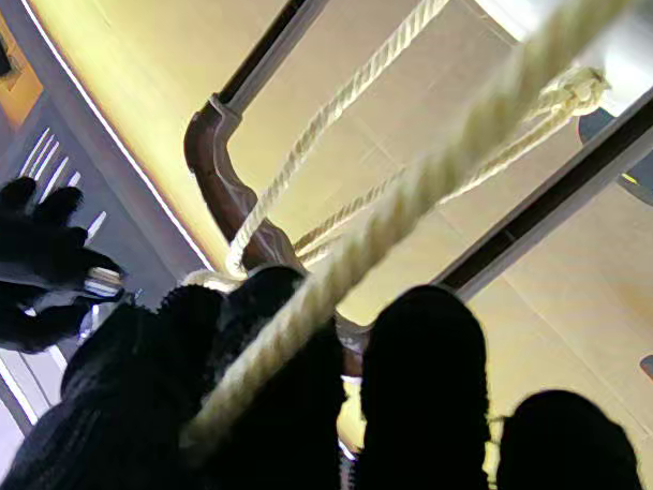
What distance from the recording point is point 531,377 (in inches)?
14.83

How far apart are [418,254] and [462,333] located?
0.318 metres

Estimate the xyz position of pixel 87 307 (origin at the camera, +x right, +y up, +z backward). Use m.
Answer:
(-0.122, -0.032, -0.287)

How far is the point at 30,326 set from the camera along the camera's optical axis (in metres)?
0.276

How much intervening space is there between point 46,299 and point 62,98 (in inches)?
14.01

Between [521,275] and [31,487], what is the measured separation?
1.171 feet

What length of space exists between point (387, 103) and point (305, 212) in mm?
97

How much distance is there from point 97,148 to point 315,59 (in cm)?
22.3

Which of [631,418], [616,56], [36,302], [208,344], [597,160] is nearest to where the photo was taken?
[208,344]

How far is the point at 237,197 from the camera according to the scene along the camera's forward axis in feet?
0.729

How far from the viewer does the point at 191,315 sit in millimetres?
90

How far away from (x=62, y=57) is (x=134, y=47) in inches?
3.80

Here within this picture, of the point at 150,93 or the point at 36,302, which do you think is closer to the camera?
the point at 36,302

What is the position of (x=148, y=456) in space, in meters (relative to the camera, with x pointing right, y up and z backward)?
(-0.021, -0.025, -0.065)

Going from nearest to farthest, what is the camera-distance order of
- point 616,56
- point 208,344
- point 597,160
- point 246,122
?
point 208,344 → point 597,160 → point 616,56 → point 246,122

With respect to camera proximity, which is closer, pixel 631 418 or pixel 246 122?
pixel 631 418

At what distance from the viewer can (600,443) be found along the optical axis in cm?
8.8

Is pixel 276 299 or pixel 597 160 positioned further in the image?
pixel 597 160

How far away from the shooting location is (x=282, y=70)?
0.478 metres

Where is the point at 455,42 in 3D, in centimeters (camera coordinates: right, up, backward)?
(8.3, 13.2, -41.4)

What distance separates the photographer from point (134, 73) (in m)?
0.537

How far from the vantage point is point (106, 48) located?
0.554 meters

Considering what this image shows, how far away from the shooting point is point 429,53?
0.420 metres
